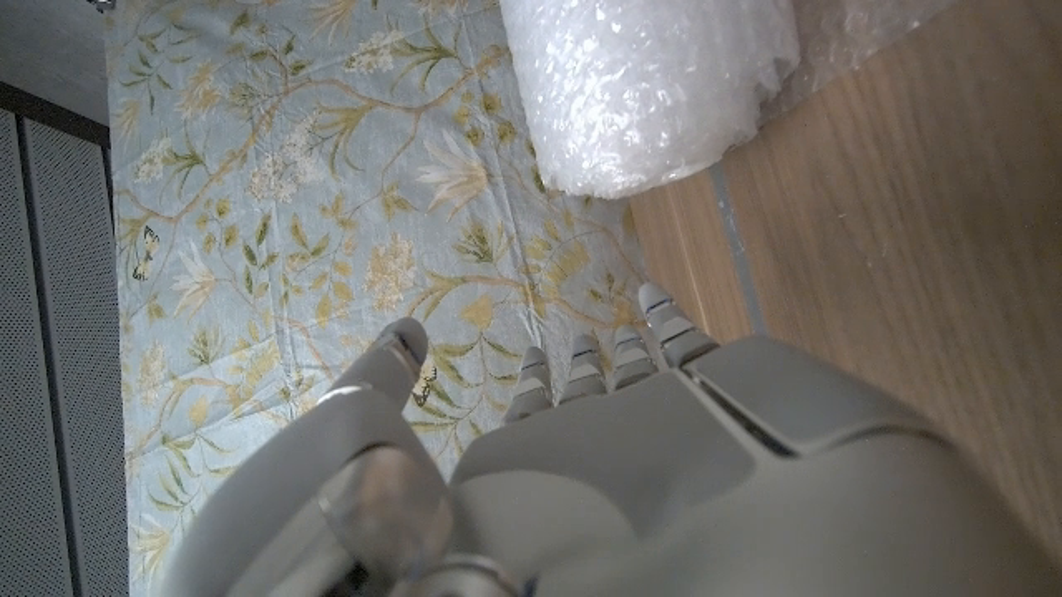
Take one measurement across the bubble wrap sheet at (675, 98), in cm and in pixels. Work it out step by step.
True size ≈ 11.1 cm
Edges: (523, 98), (767, 98)
Apparent size = 767 - 523 = 244 px
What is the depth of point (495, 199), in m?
0.503
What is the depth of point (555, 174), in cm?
19.6
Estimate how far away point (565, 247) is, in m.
0.497
